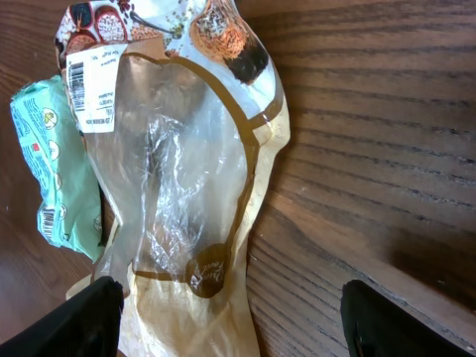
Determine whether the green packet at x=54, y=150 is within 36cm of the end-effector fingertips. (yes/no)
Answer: Yes.
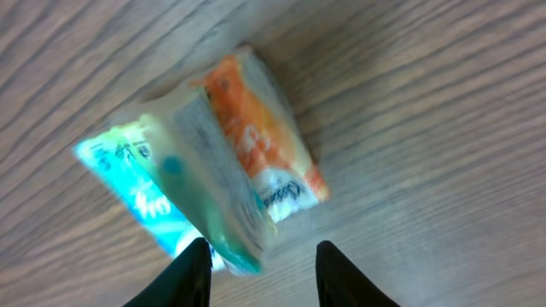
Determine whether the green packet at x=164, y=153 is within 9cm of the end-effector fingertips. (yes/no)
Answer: Yes.
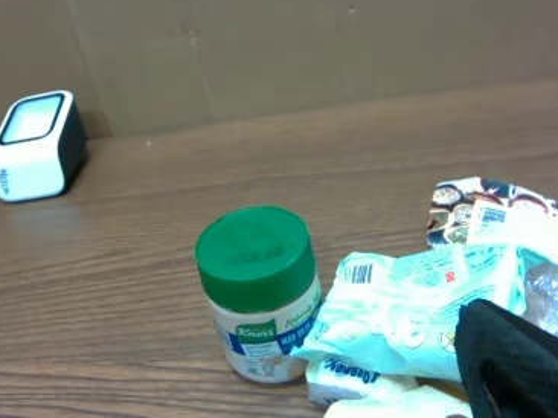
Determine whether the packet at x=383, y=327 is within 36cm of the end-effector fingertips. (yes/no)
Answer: Yes.
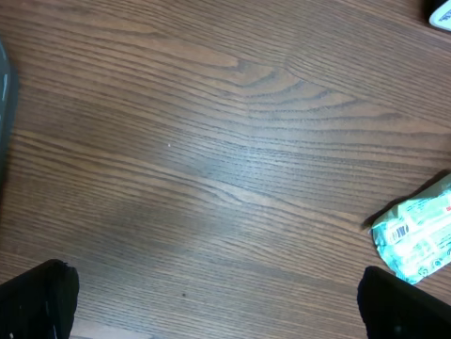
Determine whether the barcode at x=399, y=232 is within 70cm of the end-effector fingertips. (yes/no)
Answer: Yes.
